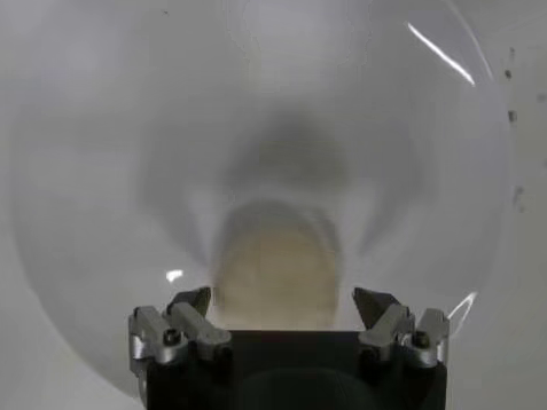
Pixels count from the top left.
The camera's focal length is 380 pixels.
the spot at (391, 172) depth from viewpoint	26.7 cm
depth reading for the baozi seen at (275, 270)	25.5 cm
distance from camera to the spot at (283, 127)	25.6 cm
viewer distance to the spot at (529, 332)	28.3 cm
